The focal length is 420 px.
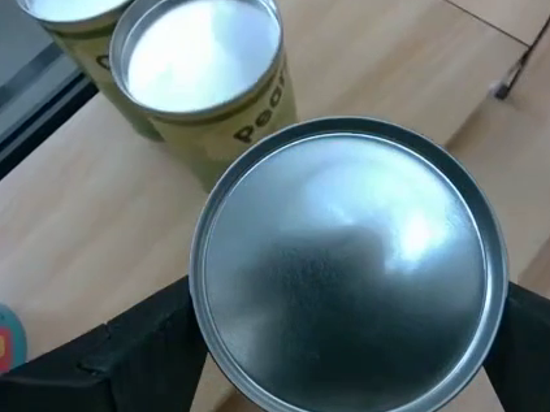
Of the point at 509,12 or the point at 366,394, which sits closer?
the point at 366,394

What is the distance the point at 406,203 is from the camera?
3.46 inches

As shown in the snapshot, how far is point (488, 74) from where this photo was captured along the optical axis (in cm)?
24.6

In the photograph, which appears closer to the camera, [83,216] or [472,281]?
[472,281]

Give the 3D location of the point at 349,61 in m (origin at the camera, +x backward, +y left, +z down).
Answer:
(-0.263, -0.047, -0.090)

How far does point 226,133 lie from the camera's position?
16.6cm

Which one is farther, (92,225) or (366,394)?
(92,225)

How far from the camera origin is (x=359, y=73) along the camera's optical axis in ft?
0.851

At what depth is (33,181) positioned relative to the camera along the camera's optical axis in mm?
268

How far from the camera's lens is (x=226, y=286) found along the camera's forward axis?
8.7 cm

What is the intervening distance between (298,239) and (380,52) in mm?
211

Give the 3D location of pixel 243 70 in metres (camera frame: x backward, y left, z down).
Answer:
(-0.156, 0.011, -0.049)

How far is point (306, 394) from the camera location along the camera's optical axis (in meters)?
0.081

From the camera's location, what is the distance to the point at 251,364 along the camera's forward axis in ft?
0.272

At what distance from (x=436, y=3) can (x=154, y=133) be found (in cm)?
19.8

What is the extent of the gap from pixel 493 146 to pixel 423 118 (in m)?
0.071

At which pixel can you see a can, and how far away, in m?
[347, 270], 0.086 m

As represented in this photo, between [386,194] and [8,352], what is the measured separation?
0.220 metres
